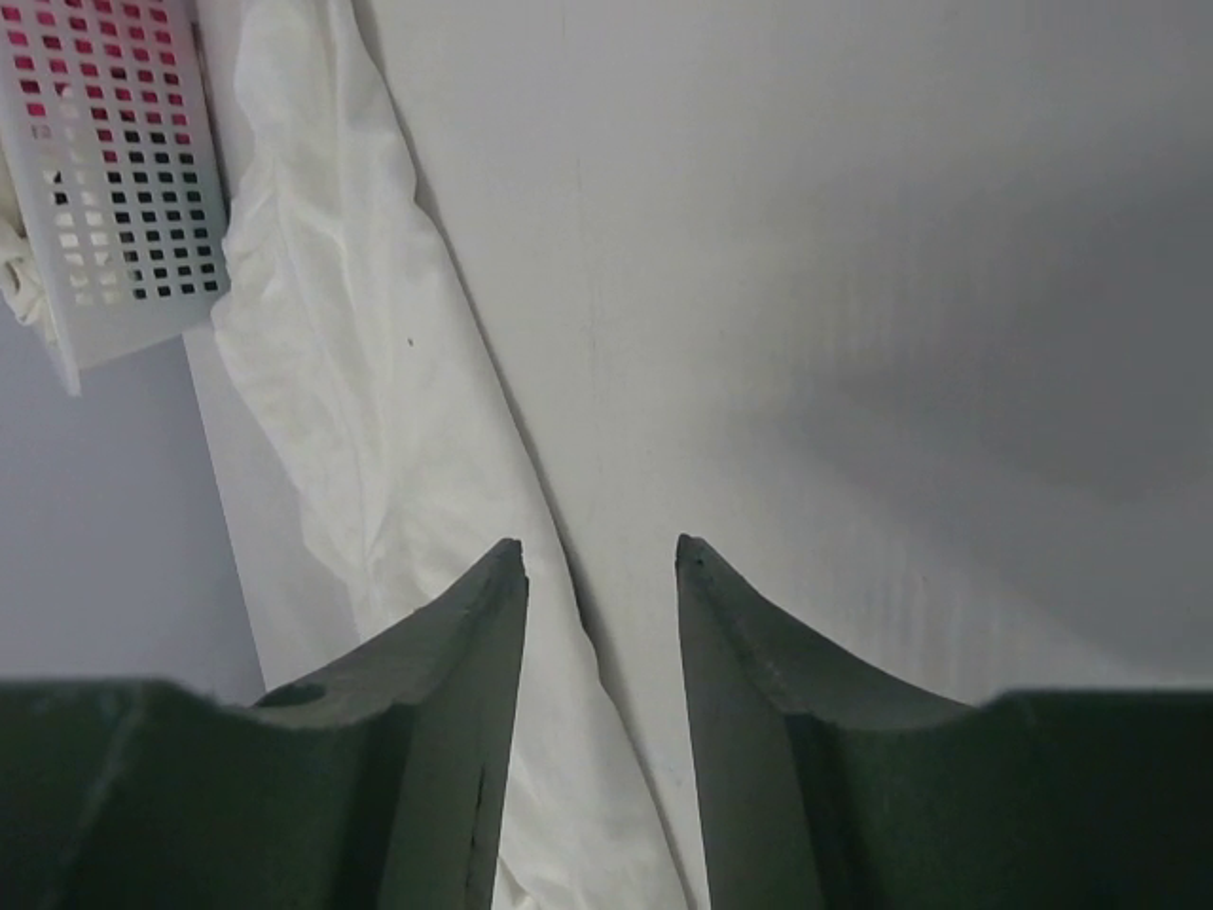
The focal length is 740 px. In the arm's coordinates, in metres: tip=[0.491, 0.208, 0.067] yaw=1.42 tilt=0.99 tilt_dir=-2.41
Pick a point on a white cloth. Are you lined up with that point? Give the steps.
White cloth: at (351, 349)
Spot straight below the gripper: (761, 494)
Error right in the picture ≈ -0.214 m
Error up in the picture ≈ 0.011 m
Picture right, in the arm's axes = (cos(yaw), sin(yaw)) = (cos(1.42), sin(1.42)) = (0.150, 0.989)
Picture up, in the arm's axes = (-sin(yaw), cos(yaw)) = (-0.989, 0.150)
Move = error right · picture right + error up · picture up = -0.214 · (0.150, 0.989) + 0.011 · (-0.989, 0.150) = (-0.043, -0.210) m
New position = tip + move = (0.491, 0.208) + (-0.043, -0.210) = (0.448, -0.002) m
Distance to move = √((-0.043)² + (-0.210)²) = 0.214 m
Lined up (within 0.02 m)? 0.214 ≥ 0.02, so no
